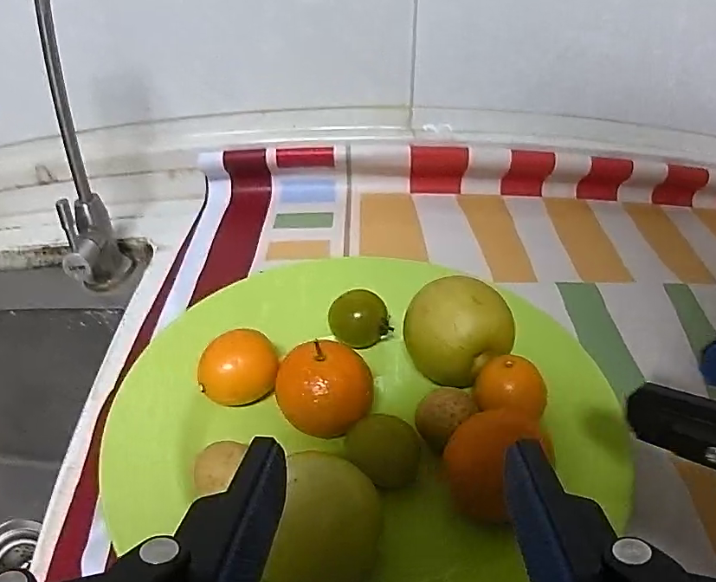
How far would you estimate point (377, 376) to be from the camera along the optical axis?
9.68 inches

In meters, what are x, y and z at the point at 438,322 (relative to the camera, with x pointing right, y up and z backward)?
(0.033, -0.013, -0.220)

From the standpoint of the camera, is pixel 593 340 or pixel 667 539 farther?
pixel 593 340

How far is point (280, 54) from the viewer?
1.156ft

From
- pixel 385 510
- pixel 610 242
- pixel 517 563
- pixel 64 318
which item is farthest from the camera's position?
pixel 610 242

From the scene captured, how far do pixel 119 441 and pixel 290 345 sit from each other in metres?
0.10

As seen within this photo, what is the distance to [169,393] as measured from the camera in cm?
22.3

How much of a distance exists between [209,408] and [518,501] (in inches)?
6.30

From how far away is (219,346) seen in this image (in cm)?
22.1

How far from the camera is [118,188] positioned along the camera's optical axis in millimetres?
397

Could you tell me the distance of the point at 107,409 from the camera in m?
0.24

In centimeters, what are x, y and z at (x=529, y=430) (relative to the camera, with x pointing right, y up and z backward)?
(6.0, -4.9, -17.6)

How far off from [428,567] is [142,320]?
0.688 feet

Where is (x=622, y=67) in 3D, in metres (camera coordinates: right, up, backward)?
(0.199, 0.175, -0.346)

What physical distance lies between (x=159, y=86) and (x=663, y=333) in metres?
0.38

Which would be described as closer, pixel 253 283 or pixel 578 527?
pixel 578 527

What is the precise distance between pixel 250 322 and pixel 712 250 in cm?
33.5

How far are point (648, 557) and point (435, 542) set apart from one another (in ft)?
0.40

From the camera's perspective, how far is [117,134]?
1.255 ft

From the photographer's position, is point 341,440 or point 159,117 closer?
point 341,440

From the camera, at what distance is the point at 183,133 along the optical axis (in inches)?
15.16

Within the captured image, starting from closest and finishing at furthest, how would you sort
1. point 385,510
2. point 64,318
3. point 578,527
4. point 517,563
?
point 578,527 → point 517,563 → point 385,510 → point 64,318

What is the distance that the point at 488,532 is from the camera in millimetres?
180
